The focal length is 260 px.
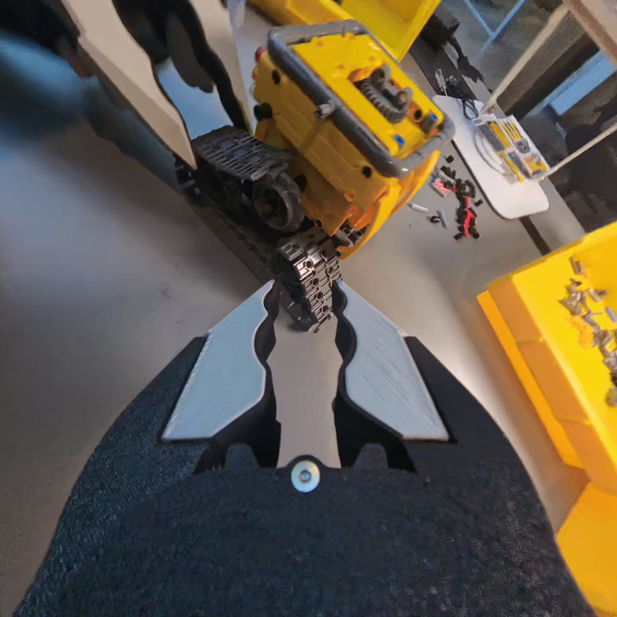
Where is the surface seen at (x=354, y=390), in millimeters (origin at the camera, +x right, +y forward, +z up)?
(13, 74, -24)

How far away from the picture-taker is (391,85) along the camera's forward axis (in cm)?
14.1

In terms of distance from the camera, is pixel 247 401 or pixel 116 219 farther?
pixel 116 219

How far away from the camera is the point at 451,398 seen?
7.2 cm

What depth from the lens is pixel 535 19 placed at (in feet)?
10.960

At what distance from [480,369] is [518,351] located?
4.4 cm

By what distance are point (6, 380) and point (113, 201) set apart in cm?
12.4

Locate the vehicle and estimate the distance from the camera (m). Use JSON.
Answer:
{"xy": [340, 110], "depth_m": 0.121}

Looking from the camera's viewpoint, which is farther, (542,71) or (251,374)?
(542,71)

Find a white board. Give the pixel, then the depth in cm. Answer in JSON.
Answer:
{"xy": [499, 176], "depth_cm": 39.5}

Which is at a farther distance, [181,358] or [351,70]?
[351,70]

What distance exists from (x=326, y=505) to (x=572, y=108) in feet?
14.010

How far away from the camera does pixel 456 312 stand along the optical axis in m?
0.274

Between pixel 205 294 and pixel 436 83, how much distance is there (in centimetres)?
52.1

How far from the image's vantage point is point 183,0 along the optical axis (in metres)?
0.133

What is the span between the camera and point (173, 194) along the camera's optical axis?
0.200 m

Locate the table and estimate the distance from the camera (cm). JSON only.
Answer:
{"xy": [392, 270], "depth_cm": 25.9}

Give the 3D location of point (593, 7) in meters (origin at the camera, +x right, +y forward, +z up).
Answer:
(0.286, 0.260, 0.302)

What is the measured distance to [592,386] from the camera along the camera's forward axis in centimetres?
31.6

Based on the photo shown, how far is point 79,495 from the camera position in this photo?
5.3 cm
